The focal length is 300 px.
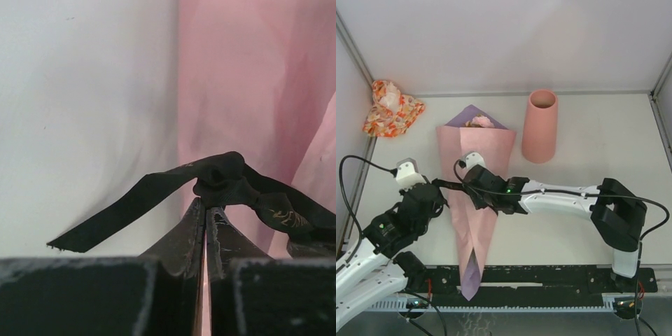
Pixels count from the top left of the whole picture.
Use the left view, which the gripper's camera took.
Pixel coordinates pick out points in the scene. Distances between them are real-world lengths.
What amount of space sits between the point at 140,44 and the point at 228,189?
256 millimetres

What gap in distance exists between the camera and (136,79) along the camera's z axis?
1.103 feet

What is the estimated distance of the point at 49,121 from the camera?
31.1cm

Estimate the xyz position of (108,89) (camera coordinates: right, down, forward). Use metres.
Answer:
(-0.062, -0.082, 0.329)

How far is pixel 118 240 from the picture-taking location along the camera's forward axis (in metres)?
0.296

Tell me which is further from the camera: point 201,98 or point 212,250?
point 201,98

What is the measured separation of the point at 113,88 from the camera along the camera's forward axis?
330 millimetres

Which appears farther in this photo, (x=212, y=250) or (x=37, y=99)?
(x=37, y=99)

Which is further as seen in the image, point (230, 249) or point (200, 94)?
point (200, 94)

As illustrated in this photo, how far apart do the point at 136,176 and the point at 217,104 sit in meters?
0.116

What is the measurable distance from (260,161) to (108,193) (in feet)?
0.520

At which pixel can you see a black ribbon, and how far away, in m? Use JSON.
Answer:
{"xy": [229, 178], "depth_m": 0.150}

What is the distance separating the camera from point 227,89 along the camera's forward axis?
1.047 ft

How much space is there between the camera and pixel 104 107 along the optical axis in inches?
12.73

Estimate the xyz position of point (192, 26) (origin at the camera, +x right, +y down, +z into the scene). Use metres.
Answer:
(0.029, -0.158, 0.336)

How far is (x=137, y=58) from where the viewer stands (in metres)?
0.342

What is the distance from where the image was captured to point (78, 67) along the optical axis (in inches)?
12.95

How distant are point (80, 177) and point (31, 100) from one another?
0.090 m
